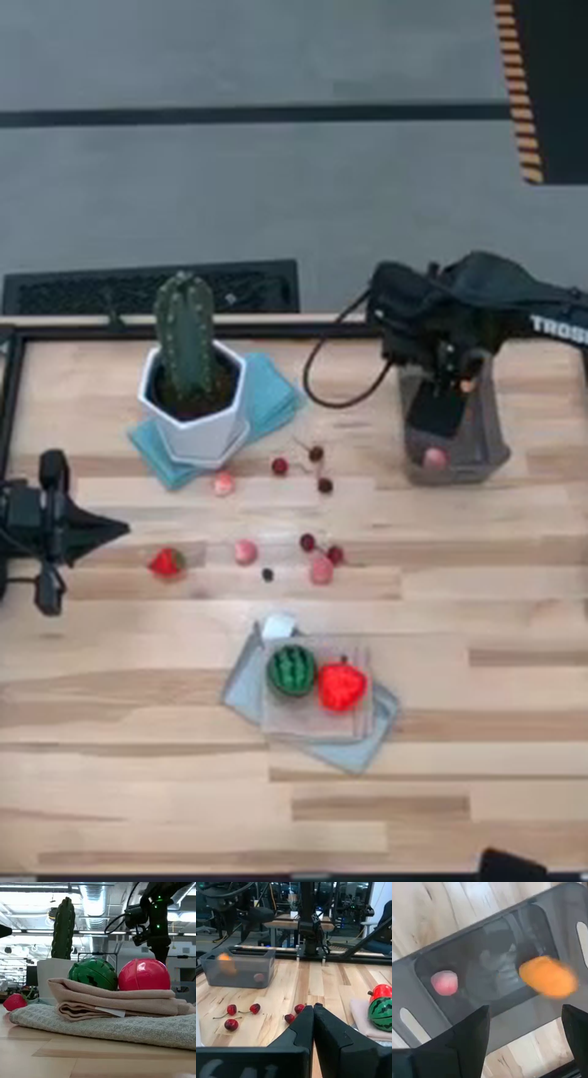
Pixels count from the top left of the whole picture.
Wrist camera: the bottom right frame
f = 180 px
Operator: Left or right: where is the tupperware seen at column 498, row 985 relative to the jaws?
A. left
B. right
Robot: A. left
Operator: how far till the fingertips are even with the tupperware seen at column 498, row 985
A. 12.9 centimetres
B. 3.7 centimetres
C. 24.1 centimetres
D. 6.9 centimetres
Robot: A. 12.9 centimetres
